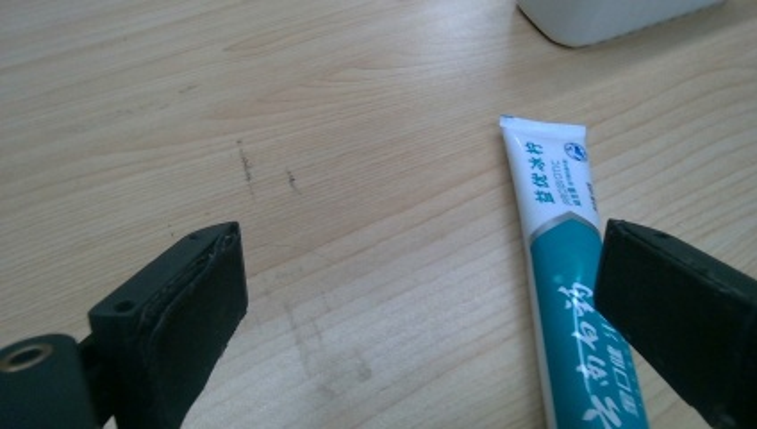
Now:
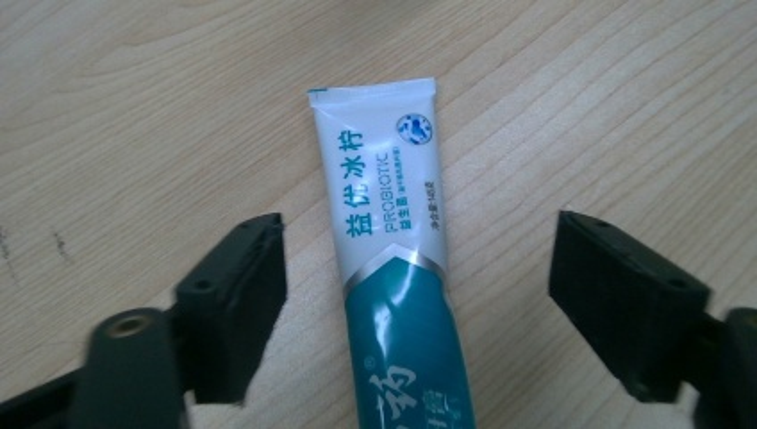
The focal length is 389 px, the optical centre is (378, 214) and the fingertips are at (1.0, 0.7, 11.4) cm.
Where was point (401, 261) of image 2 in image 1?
[576, 222]
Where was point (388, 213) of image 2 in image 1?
[563, 194]
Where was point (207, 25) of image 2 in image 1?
[417, 68]
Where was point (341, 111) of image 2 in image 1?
[524, 132]
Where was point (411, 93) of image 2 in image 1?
[570, 132]
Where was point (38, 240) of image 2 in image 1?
[274, 174]
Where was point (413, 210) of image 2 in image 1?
[581, 196]
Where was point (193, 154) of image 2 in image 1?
[401, 141]
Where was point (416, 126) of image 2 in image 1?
[577, 150]
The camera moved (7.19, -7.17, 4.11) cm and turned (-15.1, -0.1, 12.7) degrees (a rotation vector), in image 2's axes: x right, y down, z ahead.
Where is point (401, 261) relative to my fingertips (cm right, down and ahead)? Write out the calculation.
Same point in image 1: (576, 222)
Lens distortion: small
Corrected for the turn = (576, 222) rotated by (15.1, 0.1, -12.7) degrees = (571, 72)
Parallax in y = 72 - 261 = -189 px
Pixels from centre = 72 - 214 = -142 px
Depth = (focal length * move down - pixels from centre * move ahead) / parallax = (389 * (-7.17) - (-142) * 4.11) / (-189) = (-2789.13 - (-583.62)) / (-189) = -2205.51 / (-189) = 11.7 cm
Right of the camera = (x - centre x) * depth / focal length = (401 - 378) * 11.7 / 389 = 0.7 cm
Down from the camera = (y - centre y) * depth / focal length = (261 - 214) * 11.7 / 389 = 1.4 cm
Offset = (right, down, depth) - fingertips = (0.7, 1.4, 11.7) - (1.0, 0.7, 11.4) = (-0.3, 0.7, 0.3) cm
Between the fingers? yes
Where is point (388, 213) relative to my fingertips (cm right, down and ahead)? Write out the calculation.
Same point in image 1: (563, 194)
Lens distortion: small
Corrected for the turn = (563, 194) rotated by (15.1, 0.1, -12.7) degrees = (555, 44)
Parallax in y = 44 - 213 = -169 px
Pixels from centre = 44 - 214 = -170 px
Depth = (focal length * move down - pixels from centre * move ahead) / parallax = (389 * (-7.17) - (-170) * 4.11) / (-169) = (-2789.13 - (-698.7)) / (-169) = -2090.43 / (-169) = 12.4 cm
Right of the camera = (x - centre x) * depth / focal length = (388 - 378) * 12.4 / 389 = 0.3 cm
Down from the camera = (y - centre y) * depth / focal length = (213 - 214) * 12.4 / 389 = 0.0 cm
Offset = (right, down, depth) - fingertips = (0.3, 0.0, 12.4) - (1.0, 0.7, 11.4) = (-0.7, -0.7, 1.0) cm
Between the fingers? maybe
